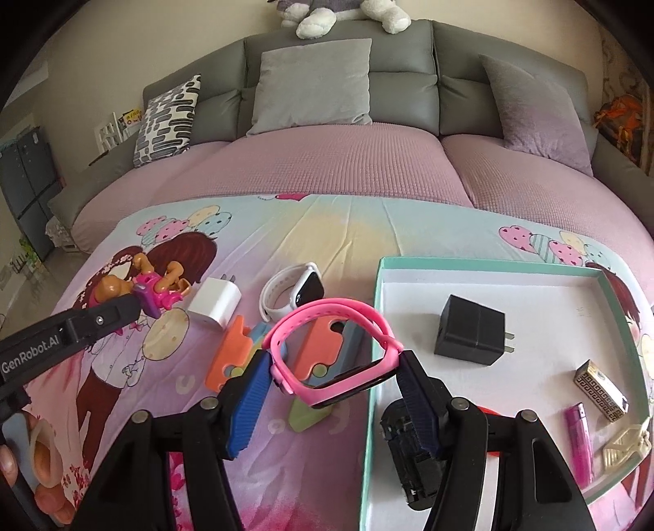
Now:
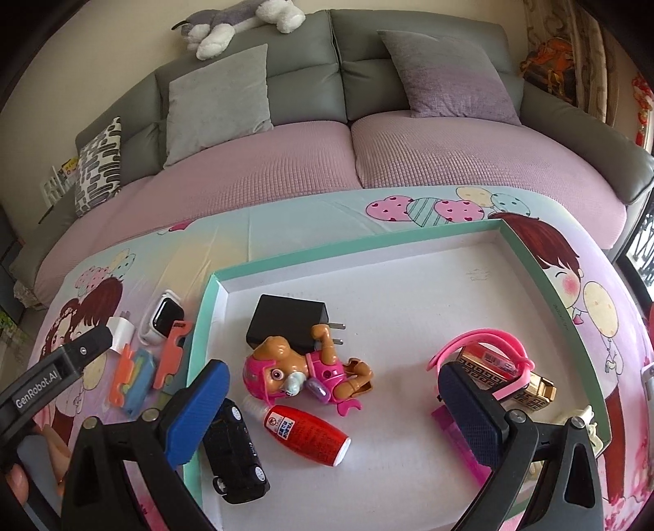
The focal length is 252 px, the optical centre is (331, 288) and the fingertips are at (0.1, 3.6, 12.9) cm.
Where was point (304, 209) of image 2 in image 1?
[443, 215]
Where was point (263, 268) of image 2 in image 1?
[434, 267]
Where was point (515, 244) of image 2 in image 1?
[608, 292]
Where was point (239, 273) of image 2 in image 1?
[405, 265]
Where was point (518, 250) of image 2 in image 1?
[610, 298]
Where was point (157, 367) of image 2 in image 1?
[299, 352]
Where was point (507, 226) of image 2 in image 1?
[605, 277]
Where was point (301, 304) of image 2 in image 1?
[487, 312]
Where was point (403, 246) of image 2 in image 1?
[541, 275]
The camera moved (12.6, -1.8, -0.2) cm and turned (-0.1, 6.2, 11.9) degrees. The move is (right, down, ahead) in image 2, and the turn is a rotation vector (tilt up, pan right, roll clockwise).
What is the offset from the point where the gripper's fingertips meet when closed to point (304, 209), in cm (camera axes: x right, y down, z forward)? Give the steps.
Match in image 1: (443, 215)
Lens distortion: too large to triangulate
Depth by eye: about 31.5 cm
Right of the camera: about -3.5 cm
Down from the camera: about -10.3 cm
From the fingertips = (right, down, depth) - fingertips = (-3.5, -10.3, 31.5) - (0.1, 3.6, 12.9) = (-3.6, -13.9, 18.6) cm
Would the fingertips close on that exact spot? no
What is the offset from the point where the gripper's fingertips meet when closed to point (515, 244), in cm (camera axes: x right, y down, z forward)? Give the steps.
Match in image 1: (608, 292)
Lens distortion: too large to triangulate
Depth by eye: about 19.2 cm
Right of the camera: about 17.6 cm
Down from the camera: about -4.3 cm
From the fingertips = (right, down, depth) - fingertips = (17.6, -4.3, 19.2) - (0.1, 3.6, 12.9) = (17.5, -7.9, 6.3) cm
Would the fingertips close on that exact spot? no
